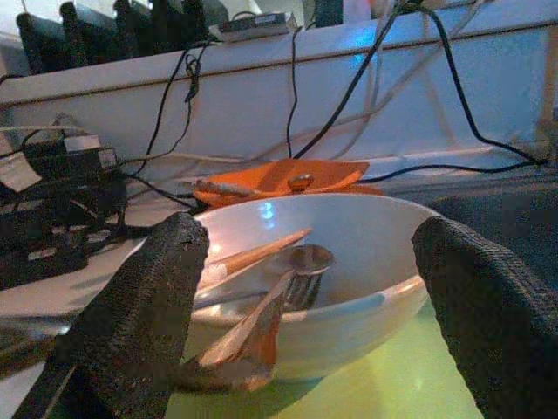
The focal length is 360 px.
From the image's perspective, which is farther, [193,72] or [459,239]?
[193,72]

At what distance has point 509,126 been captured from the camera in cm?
52.4

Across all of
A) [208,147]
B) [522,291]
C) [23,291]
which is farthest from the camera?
[208,147]

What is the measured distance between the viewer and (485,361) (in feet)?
0.228

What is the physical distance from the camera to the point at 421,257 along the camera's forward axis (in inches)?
3.98

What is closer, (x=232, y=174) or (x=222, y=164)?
(x=232, y=174)

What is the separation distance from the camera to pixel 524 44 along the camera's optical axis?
0.489 meters

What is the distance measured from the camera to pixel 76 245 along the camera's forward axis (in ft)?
1.301

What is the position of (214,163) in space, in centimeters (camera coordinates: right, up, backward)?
(-11.2, 7.8, -59.7)

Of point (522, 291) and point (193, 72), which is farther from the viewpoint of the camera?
point (193, 72)

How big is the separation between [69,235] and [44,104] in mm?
351

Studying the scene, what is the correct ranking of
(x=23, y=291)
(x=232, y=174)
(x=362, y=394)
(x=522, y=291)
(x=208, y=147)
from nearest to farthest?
(x=522, y=291) < (x=362, y=394) < (x=23, y=291) < (x=232, y=174) < (x=208, y=147)

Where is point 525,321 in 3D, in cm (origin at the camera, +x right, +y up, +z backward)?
(4.2, -1.9, -6.1)

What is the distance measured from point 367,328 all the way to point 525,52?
1.789ft

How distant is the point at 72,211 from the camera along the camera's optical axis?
0.488 meters

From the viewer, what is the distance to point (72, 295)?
1.105 feet

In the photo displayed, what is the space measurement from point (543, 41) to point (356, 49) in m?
0.255

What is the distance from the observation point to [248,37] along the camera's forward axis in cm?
51.2

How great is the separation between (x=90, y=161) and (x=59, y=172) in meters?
0.046

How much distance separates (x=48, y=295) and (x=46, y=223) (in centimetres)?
8.7

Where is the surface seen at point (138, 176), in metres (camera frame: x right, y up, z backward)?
(-0.253, 0.059, -0.623)

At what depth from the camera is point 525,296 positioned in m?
0.063

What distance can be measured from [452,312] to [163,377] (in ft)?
0.213
